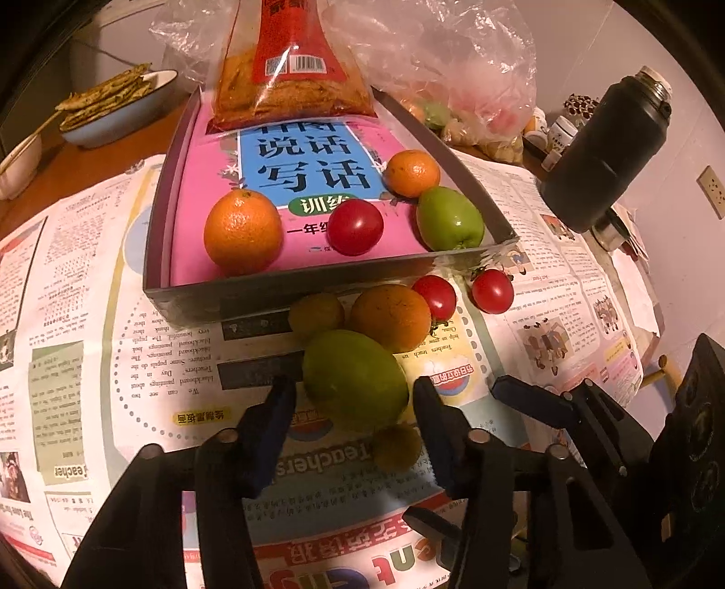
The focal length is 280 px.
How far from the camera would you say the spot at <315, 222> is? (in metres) Around 0.171 metres.
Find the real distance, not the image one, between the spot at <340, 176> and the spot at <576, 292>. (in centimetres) Around 25.9 centimetres, point to point.
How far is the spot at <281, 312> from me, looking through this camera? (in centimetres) Around 14.8 centimetres.
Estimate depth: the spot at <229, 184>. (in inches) Depth: 6.8 inches.
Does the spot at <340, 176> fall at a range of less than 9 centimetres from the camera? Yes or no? no
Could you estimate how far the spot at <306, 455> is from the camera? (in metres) Around 0.118 metres.
